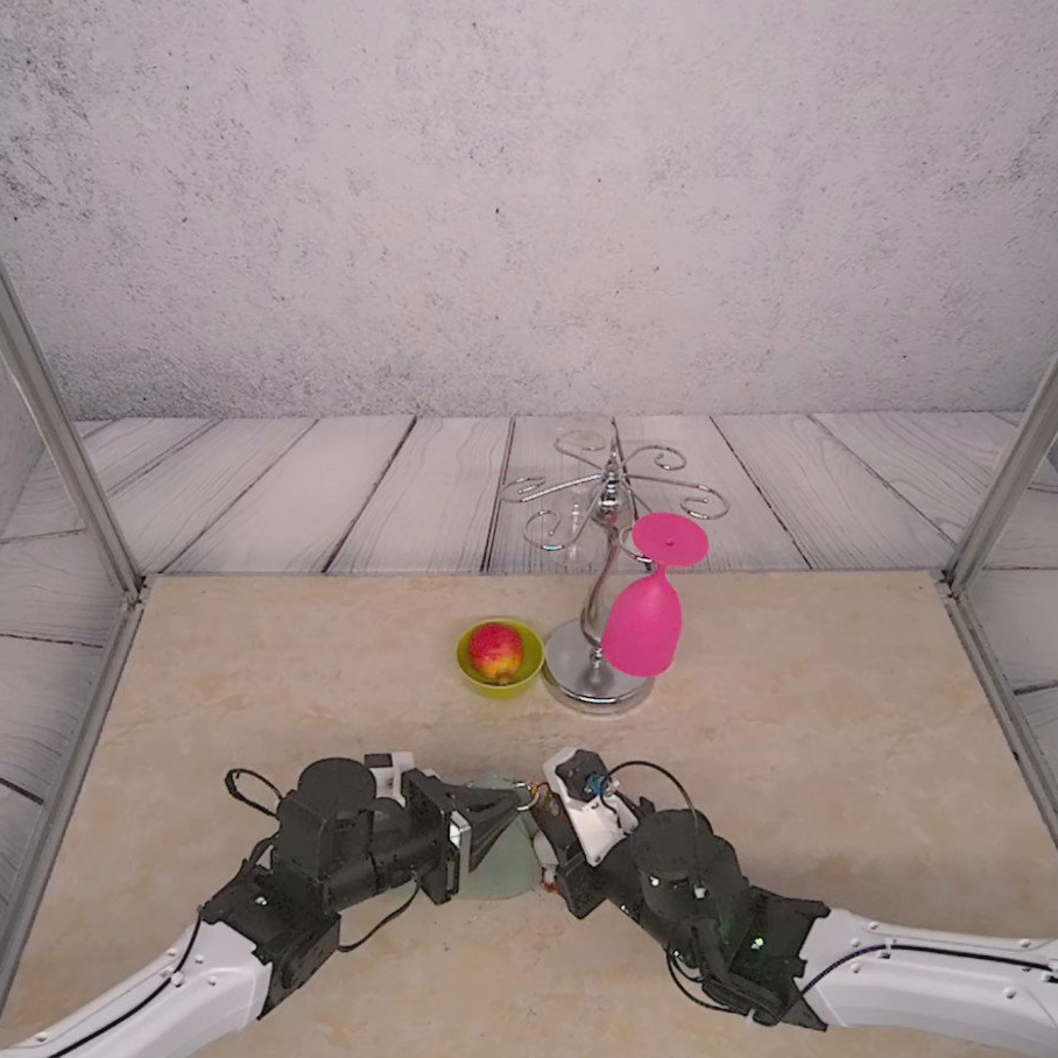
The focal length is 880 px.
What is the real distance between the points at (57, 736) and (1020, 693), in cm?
122.9
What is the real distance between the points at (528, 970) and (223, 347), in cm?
76.1
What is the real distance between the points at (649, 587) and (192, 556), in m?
0.690
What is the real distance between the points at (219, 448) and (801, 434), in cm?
73.0
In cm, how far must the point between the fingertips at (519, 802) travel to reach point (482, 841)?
6.0
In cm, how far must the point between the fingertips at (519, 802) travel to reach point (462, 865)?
8.8
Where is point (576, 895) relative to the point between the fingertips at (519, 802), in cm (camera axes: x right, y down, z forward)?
4.5, 6.5, -6.0
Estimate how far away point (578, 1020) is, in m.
0.848
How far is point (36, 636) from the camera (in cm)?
104.0
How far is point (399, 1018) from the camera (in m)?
0.852
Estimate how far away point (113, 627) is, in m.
1.242
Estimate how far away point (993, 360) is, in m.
1.023
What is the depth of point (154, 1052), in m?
0.500
